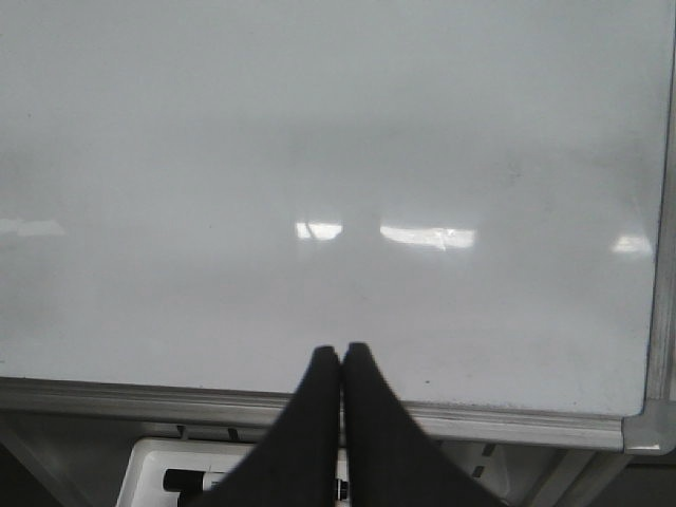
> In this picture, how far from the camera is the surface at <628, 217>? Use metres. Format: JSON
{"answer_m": 0.272}
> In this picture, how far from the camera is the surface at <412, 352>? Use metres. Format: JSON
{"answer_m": 0.283}
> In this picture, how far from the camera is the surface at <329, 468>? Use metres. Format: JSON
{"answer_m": 0.069}
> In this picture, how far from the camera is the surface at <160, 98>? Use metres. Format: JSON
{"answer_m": 0.273}
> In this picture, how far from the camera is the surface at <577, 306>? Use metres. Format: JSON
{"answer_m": 0.278}
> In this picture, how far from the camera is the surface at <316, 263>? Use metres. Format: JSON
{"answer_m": 0.280}
